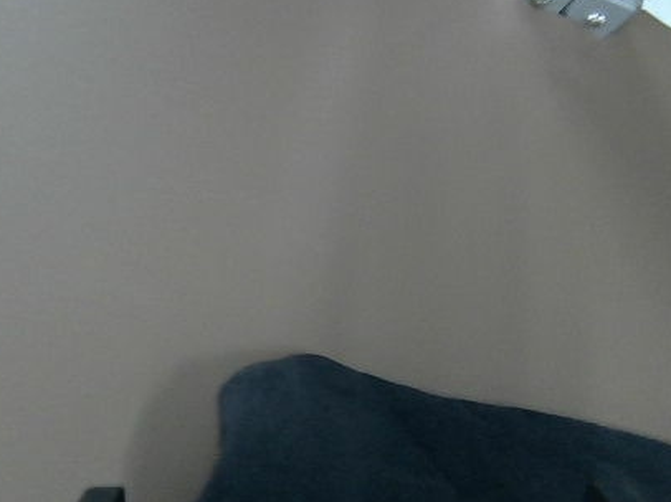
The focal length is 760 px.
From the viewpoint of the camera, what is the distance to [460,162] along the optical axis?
0.346m

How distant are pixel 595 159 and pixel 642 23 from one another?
0.107 metres

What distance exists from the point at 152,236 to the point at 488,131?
168mm

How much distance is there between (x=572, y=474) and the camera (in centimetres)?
29.7

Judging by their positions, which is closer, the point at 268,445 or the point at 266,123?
the point at 268,445

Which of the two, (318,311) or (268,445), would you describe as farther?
(318,311)

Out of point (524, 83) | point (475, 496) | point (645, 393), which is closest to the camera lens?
point (475, 496)

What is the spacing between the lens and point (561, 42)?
40.0cm

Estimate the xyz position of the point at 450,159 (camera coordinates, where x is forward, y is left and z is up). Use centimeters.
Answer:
(34.4, -5.1, 4.1)

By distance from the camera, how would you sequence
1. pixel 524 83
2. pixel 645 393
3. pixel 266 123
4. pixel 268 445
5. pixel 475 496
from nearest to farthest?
1. pixel 268 445
2. pixel 475 496
3. pixel 266 123
4. pixel 645 393
5. pixel 524 83

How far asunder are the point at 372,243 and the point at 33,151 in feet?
0.444

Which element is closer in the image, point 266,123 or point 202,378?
point 202,378

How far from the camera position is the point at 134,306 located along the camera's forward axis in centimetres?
26.6

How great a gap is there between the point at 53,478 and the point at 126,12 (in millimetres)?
181

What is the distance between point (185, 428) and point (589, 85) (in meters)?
0.270

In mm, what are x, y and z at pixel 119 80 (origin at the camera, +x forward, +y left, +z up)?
(293, 84, 67)

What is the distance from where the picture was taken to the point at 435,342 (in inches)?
12.13

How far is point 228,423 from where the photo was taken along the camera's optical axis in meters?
0.257

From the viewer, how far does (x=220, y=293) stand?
28.0 centimetres

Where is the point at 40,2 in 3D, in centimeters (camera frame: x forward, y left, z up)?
(29.1, 11.6, 9.8)

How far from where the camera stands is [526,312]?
1.086 ft

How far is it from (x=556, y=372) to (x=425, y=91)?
0.448ft

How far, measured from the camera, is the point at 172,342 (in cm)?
26.6
